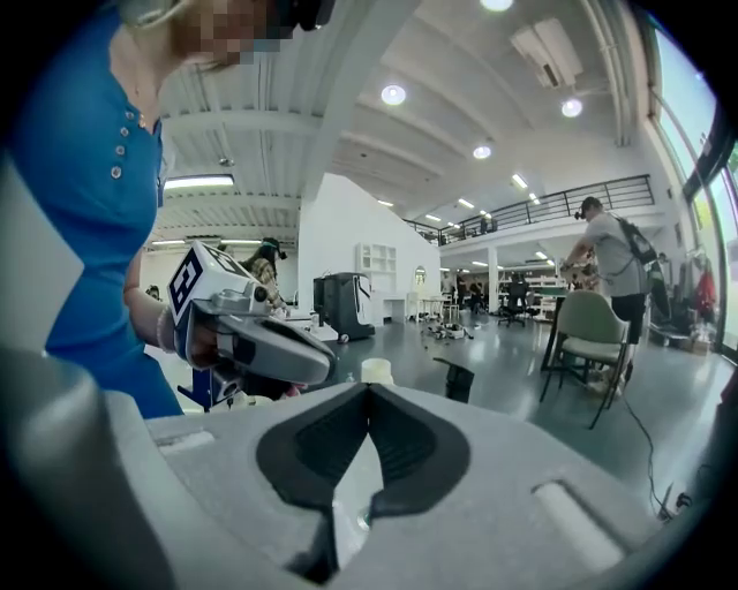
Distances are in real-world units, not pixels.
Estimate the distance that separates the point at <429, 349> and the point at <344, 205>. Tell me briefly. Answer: Roughly 3.48 meters in a straight line.
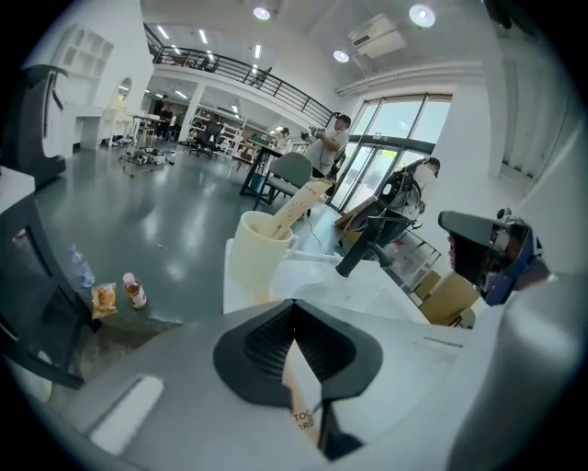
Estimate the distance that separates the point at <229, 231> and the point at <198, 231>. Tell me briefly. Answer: Roughly 0.25 meters in a straight line.
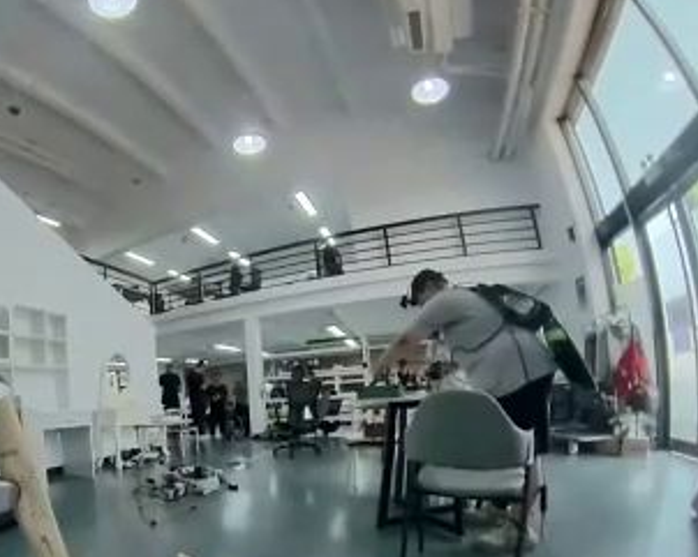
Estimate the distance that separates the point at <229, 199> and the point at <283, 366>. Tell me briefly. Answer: Roughly 3.74 meters in a straight line.
